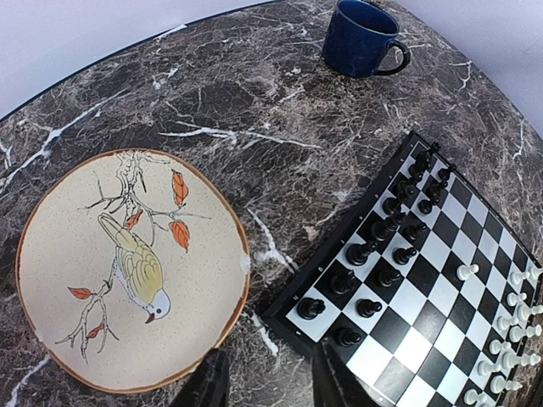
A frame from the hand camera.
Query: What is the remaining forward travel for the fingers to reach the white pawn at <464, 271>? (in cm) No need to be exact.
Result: 13 cm in the pointing direction.
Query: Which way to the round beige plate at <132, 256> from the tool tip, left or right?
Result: Left, judging by the image.
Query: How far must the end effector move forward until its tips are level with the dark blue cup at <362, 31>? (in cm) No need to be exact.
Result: 29 cm ahead.
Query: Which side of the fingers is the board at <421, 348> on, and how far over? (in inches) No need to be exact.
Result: Just about 5 in right.
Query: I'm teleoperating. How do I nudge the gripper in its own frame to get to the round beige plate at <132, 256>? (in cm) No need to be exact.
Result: The gripper should go 11 cm left, 4 cm down and 12 cm forward.
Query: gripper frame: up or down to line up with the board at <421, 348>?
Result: For pointing at the board at <421, 348>, the required vertical shift in the end effector's frame is down.
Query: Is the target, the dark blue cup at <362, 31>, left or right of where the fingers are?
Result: From what I can see, right.
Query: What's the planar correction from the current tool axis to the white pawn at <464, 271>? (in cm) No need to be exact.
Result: The sideways and vertical offset from the gripper's axis to the white pawn at <464, 271> is 20 cm right and 7 cm down.
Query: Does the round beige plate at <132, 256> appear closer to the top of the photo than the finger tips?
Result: Yes.
